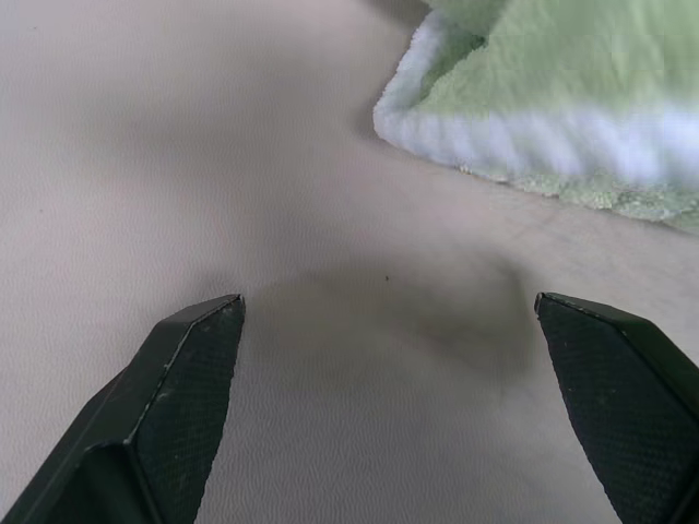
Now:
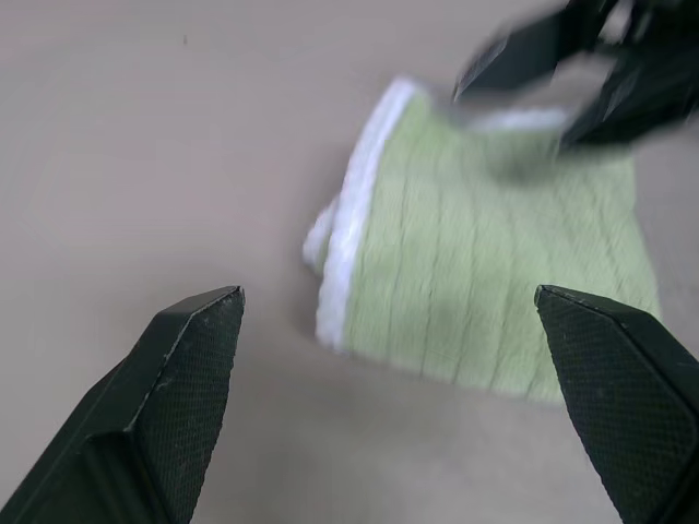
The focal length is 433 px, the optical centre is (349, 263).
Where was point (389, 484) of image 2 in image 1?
[462, 273]
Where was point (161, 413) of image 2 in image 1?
on the gripper
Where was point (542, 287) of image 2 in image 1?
on the gripper
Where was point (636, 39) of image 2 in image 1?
out of view
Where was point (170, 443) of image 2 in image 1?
on the gripper
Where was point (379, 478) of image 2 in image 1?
[451, 264]
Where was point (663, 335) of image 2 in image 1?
on the gripper
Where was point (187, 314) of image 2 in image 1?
on the gripper
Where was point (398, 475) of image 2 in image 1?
[474, 264]
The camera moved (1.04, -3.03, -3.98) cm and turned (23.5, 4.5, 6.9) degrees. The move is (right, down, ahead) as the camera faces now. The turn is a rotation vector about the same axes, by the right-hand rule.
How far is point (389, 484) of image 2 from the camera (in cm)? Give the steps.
Same point in image 1: (462, 273)
Lens distortion: small
Without the rotation = (462, 273) rotated by (-23.5, -4.5, -6.9) degrees = (446, 447)
Parallax in x = 446 − 389 = 57 px
Pixels from centre = 446 − 349 = 97 px
Depth = (focal length × move right − pixels from centre × move ahead) ÷ parallax = (433 × 1.04 − 97 × (-3.98)) ÷ 57 = (450.32 − (-386.06)) ÷ 57 = 836.38 ÷ 57 = 14.7 cm
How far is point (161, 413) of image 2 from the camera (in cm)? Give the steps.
Same point in image 1: it moves with the camera, so can't triangulate
Estimated depth ≈ 6.2 cm
